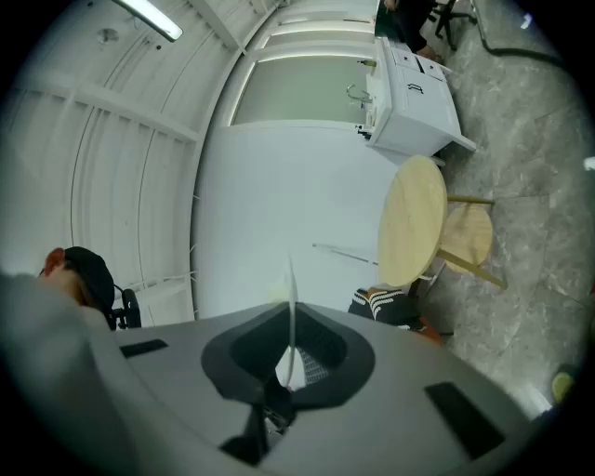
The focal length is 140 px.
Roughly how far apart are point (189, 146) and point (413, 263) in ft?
7.413

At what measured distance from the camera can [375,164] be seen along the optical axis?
1.044 metres

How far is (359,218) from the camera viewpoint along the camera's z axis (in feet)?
3.718

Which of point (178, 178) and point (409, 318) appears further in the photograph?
point (178, 178)

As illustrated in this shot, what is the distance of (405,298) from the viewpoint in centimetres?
81.4

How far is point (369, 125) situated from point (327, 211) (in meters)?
0.843

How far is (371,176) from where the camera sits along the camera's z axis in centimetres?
106.6

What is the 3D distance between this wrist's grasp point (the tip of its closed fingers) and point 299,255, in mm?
1193

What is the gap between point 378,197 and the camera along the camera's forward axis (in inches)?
42.24

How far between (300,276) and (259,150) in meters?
1.332

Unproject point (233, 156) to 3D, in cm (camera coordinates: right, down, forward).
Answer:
(-69.1, -87.6, 135.0)

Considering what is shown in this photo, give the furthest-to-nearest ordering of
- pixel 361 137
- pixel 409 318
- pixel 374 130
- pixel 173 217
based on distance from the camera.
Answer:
pixel 173 217 > pixel 361 137 > pixel 374 130 > pixel 409 318

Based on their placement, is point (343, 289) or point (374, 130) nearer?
point (374, 130)

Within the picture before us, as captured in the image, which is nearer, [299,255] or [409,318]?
[409,318]

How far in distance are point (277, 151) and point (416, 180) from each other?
1.203 metres

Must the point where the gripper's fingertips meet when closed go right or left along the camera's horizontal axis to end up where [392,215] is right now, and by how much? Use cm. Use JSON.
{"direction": "right", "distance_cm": 50.2}

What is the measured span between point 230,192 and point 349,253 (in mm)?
1355

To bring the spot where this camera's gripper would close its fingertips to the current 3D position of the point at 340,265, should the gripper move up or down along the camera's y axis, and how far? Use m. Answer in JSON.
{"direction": "down", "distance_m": 0.213}

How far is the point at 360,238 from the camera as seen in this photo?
114.9 centimetres

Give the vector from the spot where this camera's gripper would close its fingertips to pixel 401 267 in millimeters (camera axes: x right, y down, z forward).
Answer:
(416, 70, 359)

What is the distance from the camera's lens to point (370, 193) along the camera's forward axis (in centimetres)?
108.7

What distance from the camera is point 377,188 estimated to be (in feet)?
3.497

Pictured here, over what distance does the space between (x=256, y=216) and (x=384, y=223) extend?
111.1 cm

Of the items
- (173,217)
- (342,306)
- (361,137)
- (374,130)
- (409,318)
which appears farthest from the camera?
(173,217)

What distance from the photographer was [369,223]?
111.7cm

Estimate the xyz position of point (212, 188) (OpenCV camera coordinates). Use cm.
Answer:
(-98.8, -56.1, 145.8)

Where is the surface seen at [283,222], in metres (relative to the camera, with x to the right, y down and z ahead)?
(-0.125, -0.124, 1.297)
